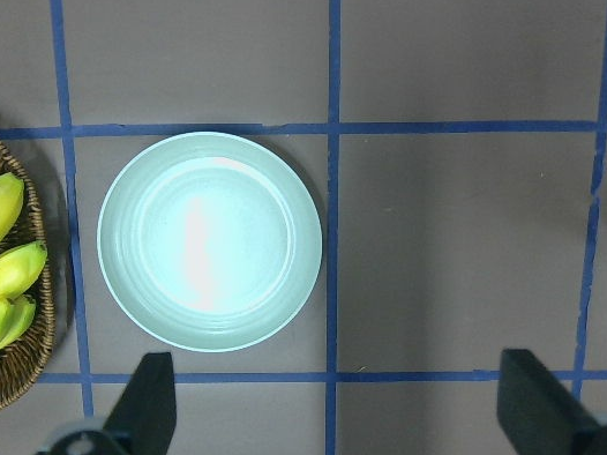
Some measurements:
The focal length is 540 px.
The left/right displacement of the plate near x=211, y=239 relative to the tool tip is 10 centimetres left.
